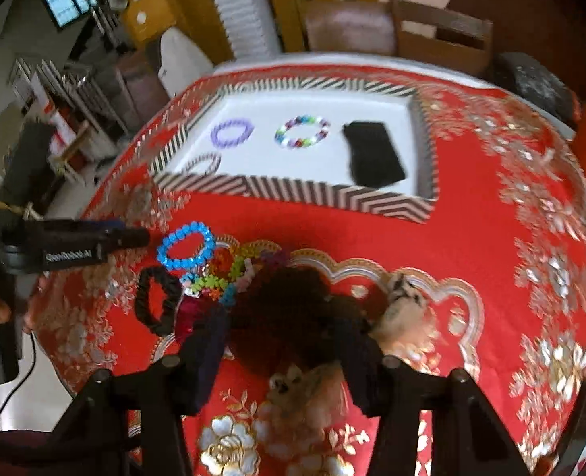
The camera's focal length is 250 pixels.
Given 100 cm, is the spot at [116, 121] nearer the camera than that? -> no
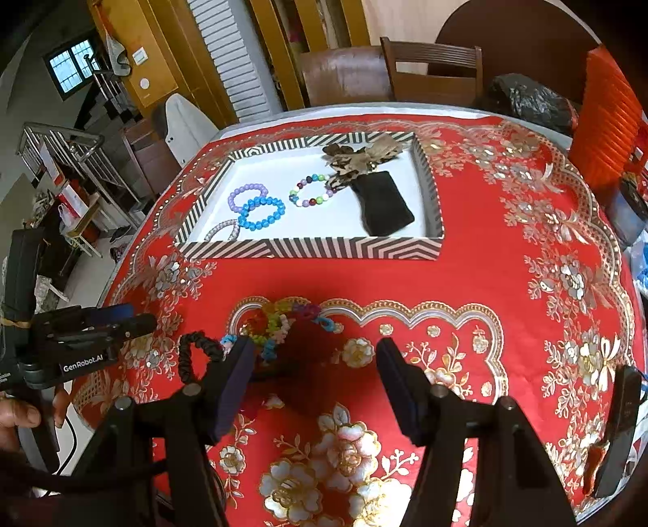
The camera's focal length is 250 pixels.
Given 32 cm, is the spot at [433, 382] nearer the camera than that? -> yes
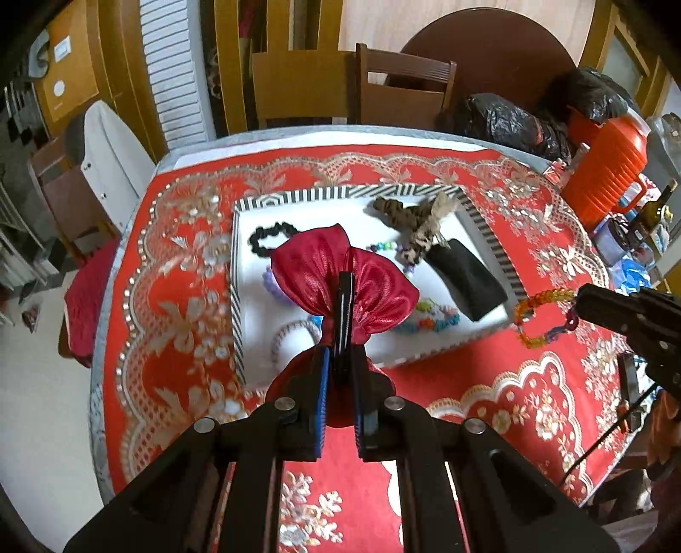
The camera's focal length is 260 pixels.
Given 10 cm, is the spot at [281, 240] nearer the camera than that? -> no
